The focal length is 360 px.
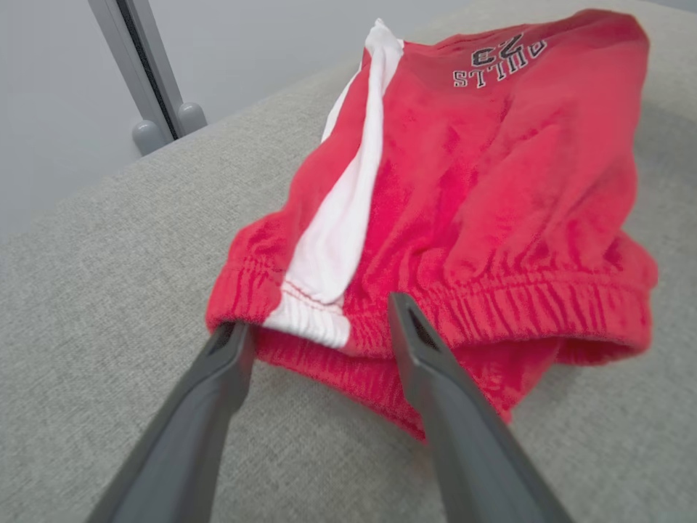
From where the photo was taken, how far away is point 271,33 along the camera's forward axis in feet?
1.838

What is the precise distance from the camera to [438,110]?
0.207m

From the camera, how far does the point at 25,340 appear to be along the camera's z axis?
13.7 centimetres

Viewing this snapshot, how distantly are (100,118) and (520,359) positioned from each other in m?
0.556

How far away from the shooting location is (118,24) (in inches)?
16.50

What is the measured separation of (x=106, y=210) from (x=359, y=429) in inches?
7.36

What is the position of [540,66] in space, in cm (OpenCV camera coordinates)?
(10.5, -10.7, 20.2)

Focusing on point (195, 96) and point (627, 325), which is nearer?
point (627, 325)

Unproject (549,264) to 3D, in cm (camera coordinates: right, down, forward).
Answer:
(5.8, 0.1, 10.6)

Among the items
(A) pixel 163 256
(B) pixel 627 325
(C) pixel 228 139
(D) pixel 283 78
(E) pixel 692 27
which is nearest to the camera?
(B) pixel 627 325

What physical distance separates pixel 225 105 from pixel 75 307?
0.510m

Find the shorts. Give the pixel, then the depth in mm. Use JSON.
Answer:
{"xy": [485, 181], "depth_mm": 135}

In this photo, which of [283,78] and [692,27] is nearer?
[692,27]

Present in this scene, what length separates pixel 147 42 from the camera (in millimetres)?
448

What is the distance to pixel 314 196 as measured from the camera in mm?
133

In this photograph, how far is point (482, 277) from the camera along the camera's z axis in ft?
0.354

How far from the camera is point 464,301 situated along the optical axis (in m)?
0.105
